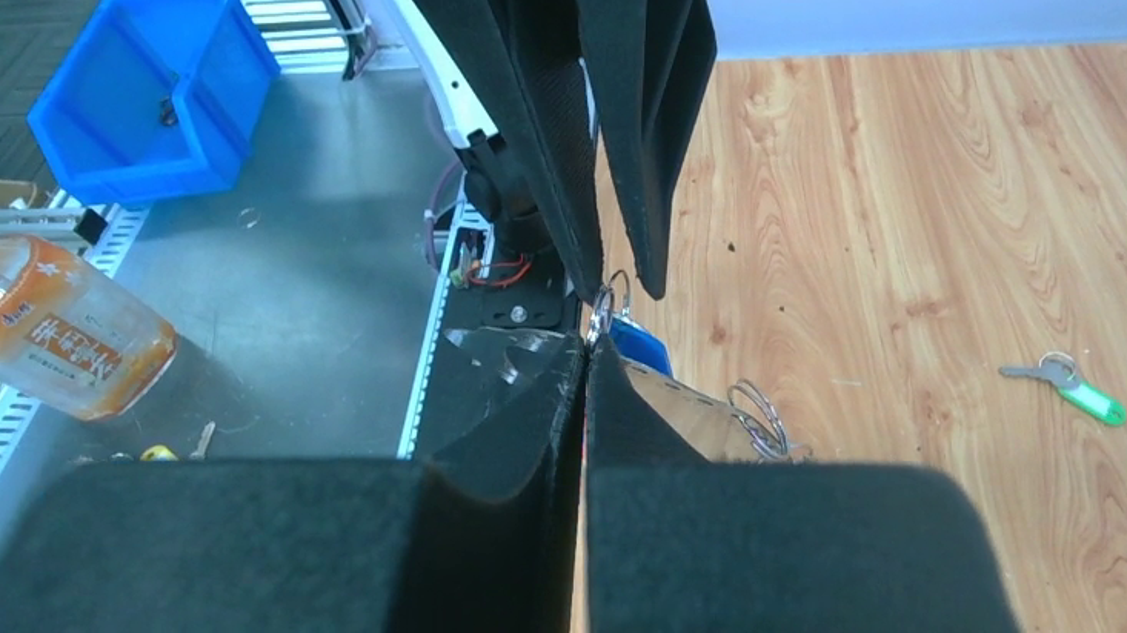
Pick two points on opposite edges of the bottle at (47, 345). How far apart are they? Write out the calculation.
True span ≈ 10.4 cm
Edges: (25, 393), (88, 263)
Span in the image = √((88 - 25)² + (393 - 263)²) = 144 px
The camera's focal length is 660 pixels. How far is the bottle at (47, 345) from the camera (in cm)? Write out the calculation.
Distance from the camera = focal length · true span / span in the image = 660 · 10.4 / 144 = 47.7 cm
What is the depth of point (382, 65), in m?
0.79
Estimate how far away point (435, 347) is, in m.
0.56
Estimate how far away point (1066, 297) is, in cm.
53.0
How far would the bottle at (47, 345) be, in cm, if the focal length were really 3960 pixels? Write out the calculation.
Distance from the camera = focal length · true span / span in the image = 3960 · 10.4 / 144 = 286.0 cm
